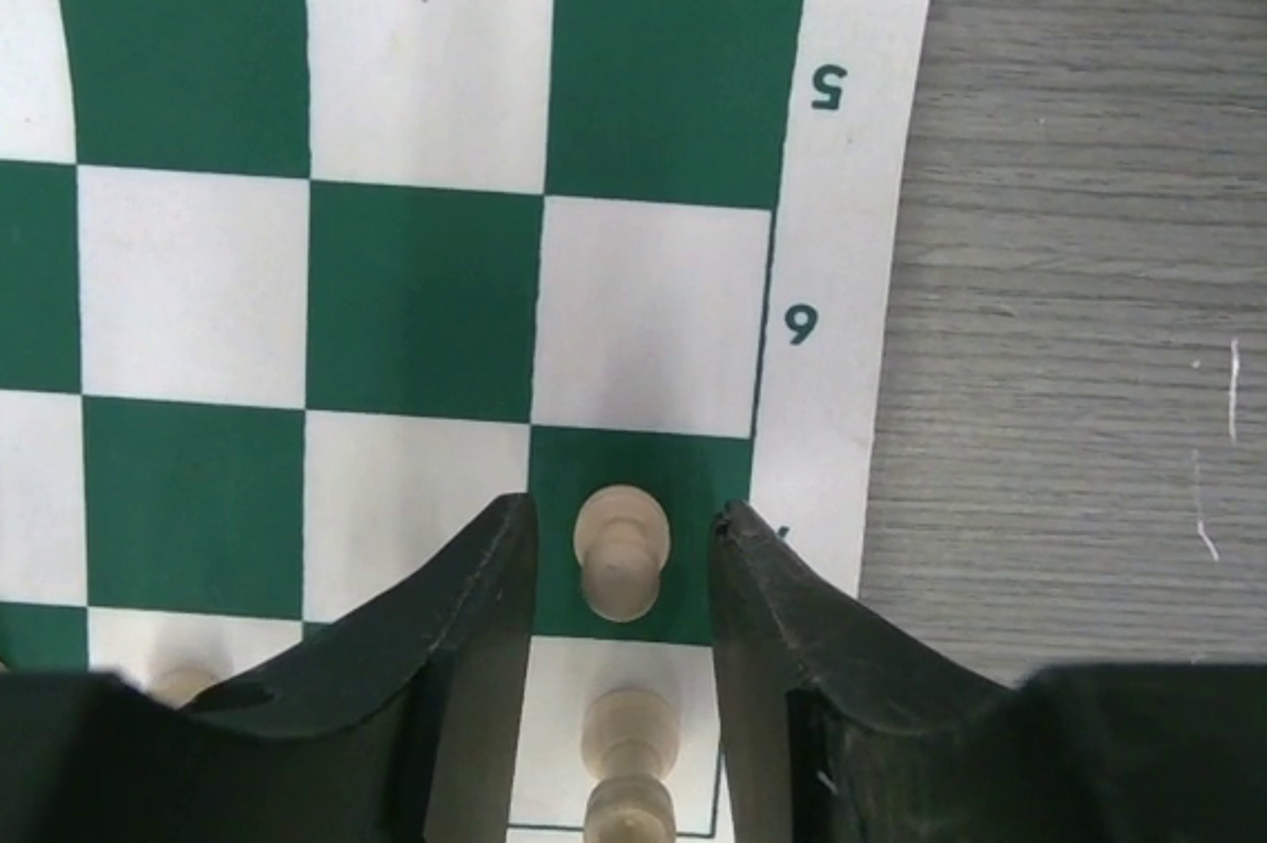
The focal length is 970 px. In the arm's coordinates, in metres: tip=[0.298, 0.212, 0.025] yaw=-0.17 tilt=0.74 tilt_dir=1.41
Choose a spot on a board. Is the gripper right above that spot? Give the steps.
Board: at (302, 192)
Going straight down, the gripper lands at: (615, 520)
Error right in the image ≈ -0.049 m
Error up in the image ≈ 0.050 m
Image right, in the arm's axes = (cos(yaw), sin(yaw)) = (cos(-0.17), sin(-0.17)) = (0.986, -0.169)
Image up, in the arm's axes = (-sin(yaw), cos(yaw)) = (0.169, 0.986)
Move = error right × image right + error up × image up = -0.049 × (0.986, -0.169) + 0.050 × (0.169, 0.986) = (-0.040, 0.058) m
Goal = tip + move = (0.298, 0.212) + (-0.040, 0.058) = (0.258, 0.270) m
Distance to move = √((-0.040)² + 0.058²) = 0.070 m
Lined up (within 0.02 m)? 0.070 ≥ 0.02, so no
